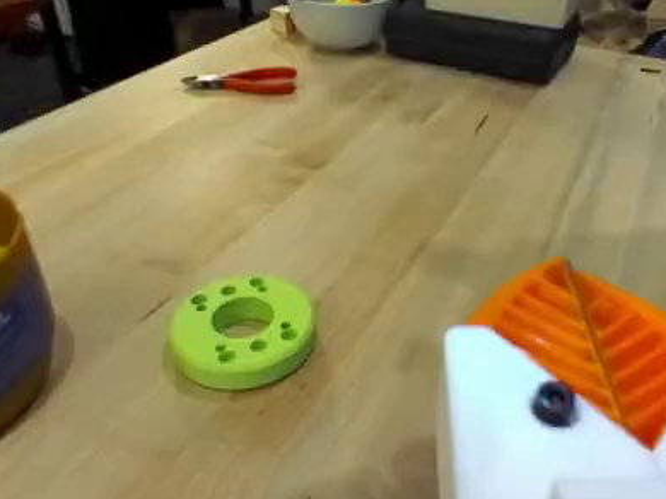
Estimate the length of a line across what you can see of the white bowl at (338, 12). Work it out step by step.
True size ~ 12.2 cm
Edge pixels: (291, 13), (385, 13)
Size in the image = 385 - 291 = 94 px
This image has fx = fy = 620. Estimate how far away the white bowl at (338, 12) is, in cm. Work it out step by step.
Depth = focal length * true size / size in the image = 620 * 12.2 / 94 = 80.5 cm
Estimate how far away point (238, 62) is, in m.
0.806
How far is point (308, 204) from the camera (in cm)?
53.4
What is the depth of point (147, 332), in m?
0.400
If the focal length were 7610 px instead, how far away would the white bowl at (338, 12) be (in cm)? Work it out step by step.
Depth = focal length * true size / size in the image = 7610 * 12.2 / 94 = 987.7 cm
